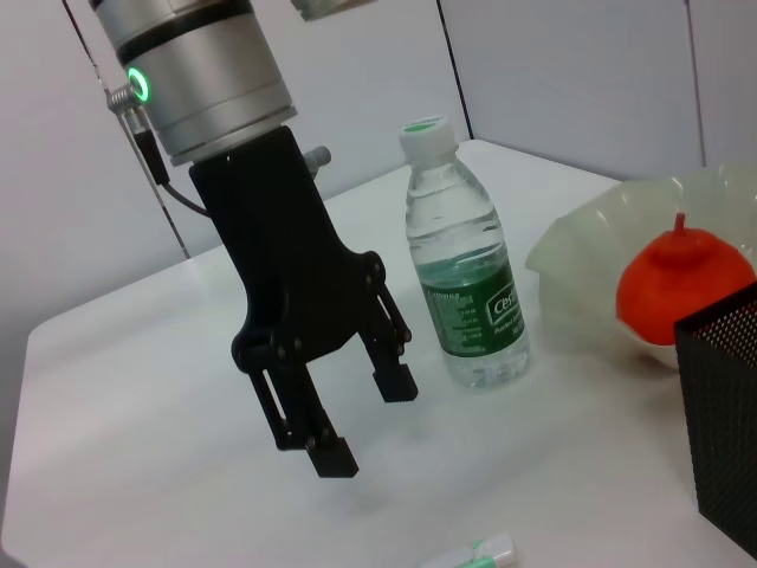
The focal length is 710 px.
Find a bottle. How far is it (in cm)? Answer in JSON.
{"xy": [455, 237], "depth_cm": 42.9}
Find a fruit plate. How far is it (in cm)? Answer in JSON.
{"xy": [582, 255], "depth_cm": 52.1}
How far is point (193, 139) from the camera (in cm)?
29.9
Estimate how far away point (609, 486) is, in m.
0.378
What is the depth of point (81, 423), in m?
0.601
